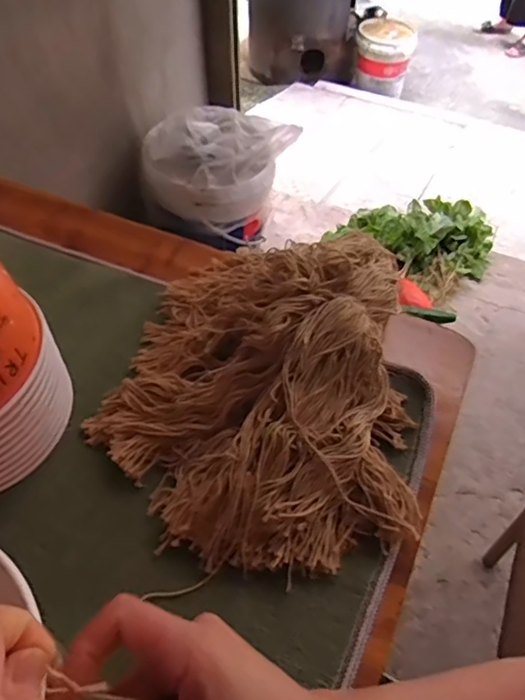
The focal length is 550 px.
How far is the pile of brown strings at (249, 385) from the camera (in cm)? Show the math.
Endpoints: (289, 246), (289, 577)
Actual span ≈ 26.0 cm
Span in the image = 577 - 246 = 331 px
Distance = focal length * actual span / span in the image = 550 * 26.0 / 331 = 43.2 cm
